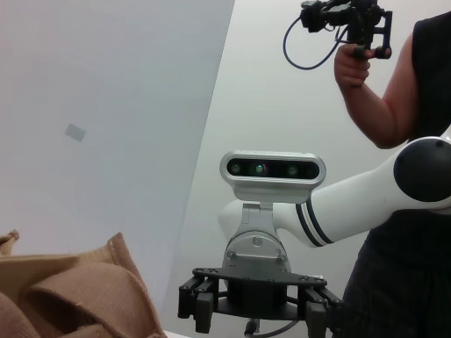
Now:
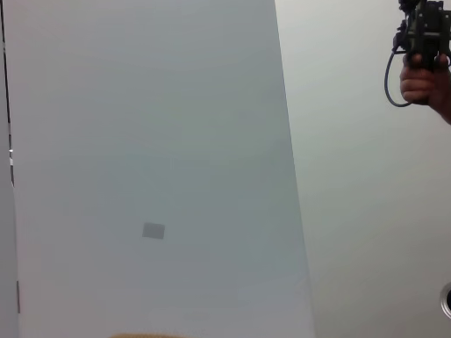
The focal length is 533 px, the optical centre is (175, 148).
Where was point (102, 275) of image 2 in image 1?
[20, 155]
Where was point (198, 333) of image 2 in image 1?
[84, 225]
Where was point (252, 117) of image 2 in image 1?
[186, 68]
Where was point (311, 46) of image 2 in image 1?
[271, 28]
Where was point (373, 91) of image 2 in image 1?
[308, 86]
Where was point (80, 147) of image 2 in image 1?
[34, 43]
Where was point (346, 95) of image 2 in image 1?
[285, 81]
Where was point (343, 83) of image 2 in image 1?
[286, 71]
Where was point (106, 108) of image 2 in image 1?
[68, 18]
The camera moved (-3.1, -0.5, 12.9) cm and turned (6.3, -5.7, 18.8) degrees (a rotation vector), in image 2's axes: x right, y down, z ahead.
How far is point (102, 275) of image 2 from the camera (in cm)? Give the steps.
Match in image 1: (20, 155)
Lens distortion: small
Corrected for the turn = (20, 155) rotated by (-6.3, 5.7, -18.8) degrees = (93, 253)
Disparity in y = 253 - 275 = -22 px
Pixels from centre = 253 - 148 = 105 px
Depth = (focal length * move down - pixels from centre * move ahead) / disparity = (533 * (-0.5) - 105 * 12.9) / (-22) = (-266.5 - 1354.5) / (-22) = -1621 / (-22) = 73.7 cm
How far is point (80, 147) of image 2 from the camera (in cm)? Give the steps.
Match in image 1: (34, 43)
Lens distortion: small
Corrected for the turn = (34, 43) rotated by (-6.3, 5.7, -18.8) degrees = (74, 144)
Disparity in x = 74 - 80 = -6 px, too small to triangulate
Estimated depth: about 75.0 cm
